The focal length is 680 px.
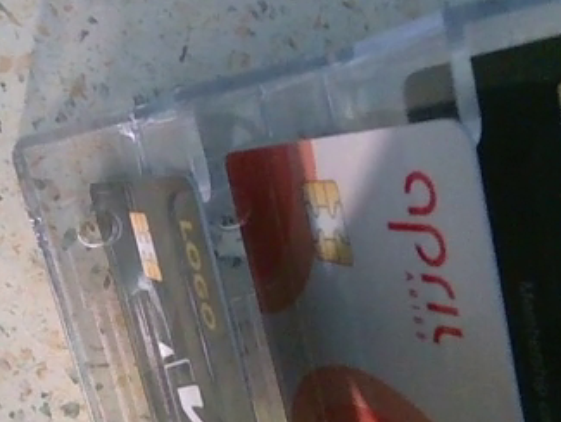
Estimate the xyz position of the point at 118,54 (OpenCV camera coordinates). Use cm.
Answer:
(-3.2, -3.0, 13.0)

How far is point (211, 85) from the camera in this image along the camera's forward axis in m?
0.134

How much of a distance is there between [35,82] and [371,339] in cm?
8.3

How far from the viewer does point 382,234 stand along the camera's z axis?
0.081 metres

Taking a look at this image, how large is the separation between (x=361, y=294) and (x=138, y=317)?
56 mm

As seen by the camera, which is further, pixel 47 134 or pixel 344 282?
pixel 47 134

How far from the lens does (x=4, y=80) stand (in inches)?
4.98

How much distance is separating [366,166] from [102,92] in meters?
0.070

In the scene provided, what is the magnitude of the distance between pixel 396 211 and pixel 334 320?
2.1 cm

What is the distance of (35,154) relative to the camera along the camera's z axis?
0.129 meters

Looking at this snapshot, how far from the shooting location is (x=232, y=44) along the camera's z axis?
0.135m

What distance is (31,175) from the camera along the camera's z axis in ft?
0.424

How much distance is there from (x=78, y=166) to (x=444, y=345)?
0.272ft

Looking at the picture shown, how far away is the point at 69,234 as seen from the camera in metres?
0.132

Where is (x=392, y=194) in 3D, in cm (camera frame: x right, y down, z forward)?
(1.3, -0.2, 7.7)

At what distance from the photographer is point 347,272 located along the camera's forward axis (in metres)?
0.088

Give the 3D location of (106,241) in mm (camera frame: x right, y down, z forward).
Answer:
(-35, 6, 132)

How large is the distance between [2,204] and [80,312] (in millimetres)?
26

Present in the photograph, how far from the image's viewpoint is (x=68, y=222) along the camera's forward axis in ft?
0.431
